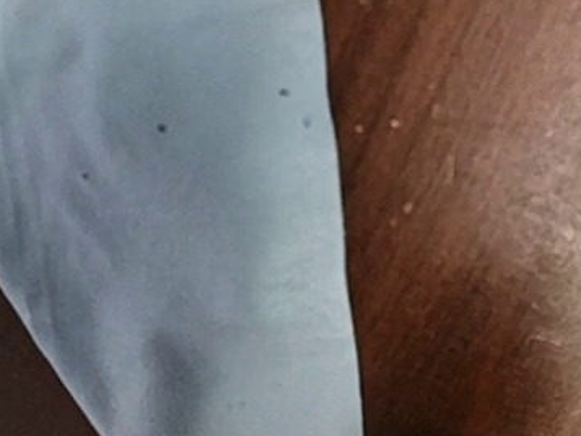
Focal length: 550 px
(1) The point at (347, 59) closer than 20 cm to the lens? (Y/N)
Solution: Y.
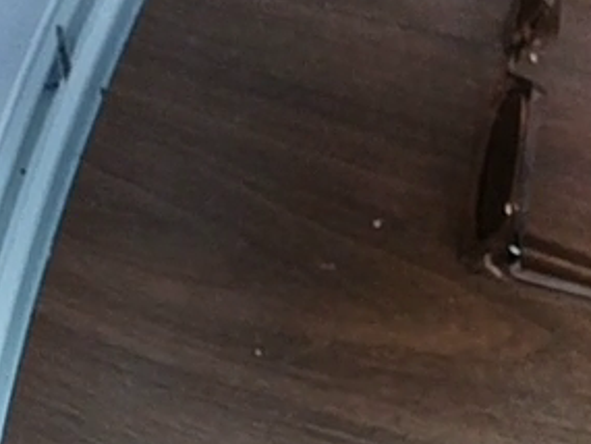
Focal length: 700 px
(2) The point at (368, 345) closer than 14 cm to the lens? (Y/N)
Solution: N.
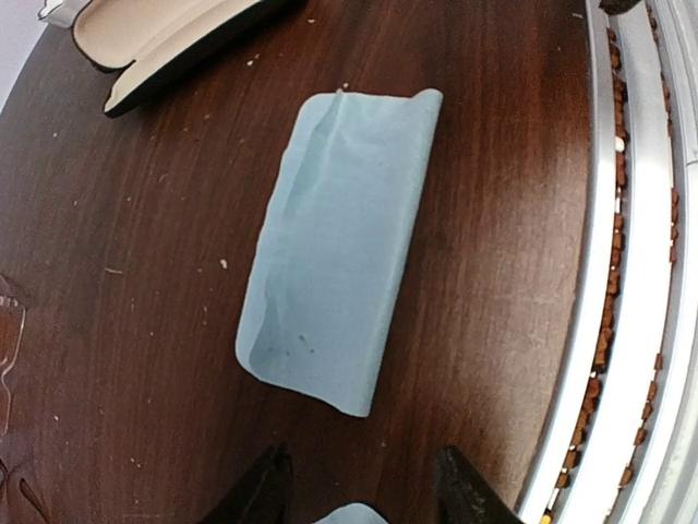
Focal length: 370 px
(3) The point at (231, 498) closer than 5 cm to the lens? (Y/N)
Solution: N.
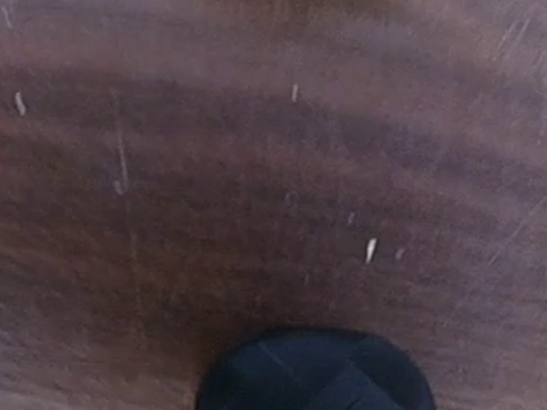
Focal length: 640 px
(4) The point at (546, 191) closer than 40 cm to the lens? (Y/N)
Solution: Y.
